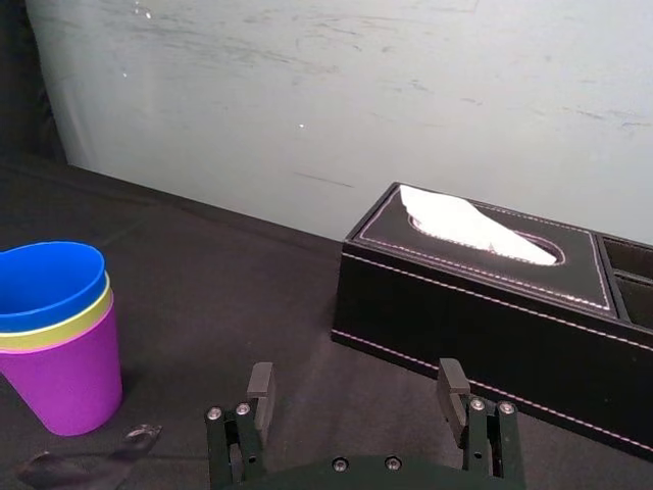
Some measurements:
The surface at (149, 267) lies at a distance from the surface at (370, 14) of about 46.2 centimeters.
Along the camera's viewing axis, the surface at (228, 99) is 72.9 centimeters out.
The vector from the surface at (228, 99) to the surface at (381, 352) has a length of 59.3 centimeters.
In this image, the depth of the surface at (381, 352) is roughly 31.2 centimeters.
